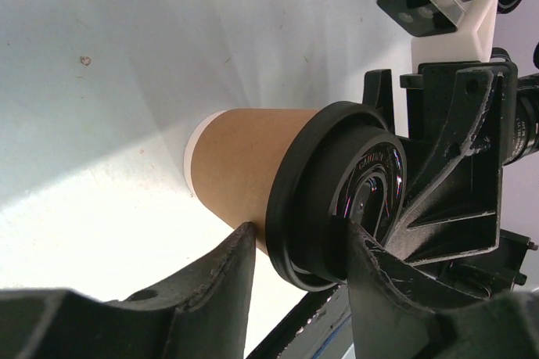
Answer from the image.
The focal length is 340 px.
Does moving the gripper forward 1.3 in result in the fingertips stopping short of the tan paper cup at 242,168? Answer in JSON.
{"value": false}
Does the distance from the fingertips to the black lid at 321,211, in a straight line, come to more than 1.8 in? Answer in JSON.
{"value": false}
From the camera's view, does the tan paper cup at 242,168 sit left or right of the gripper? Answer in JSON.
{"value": "left"}
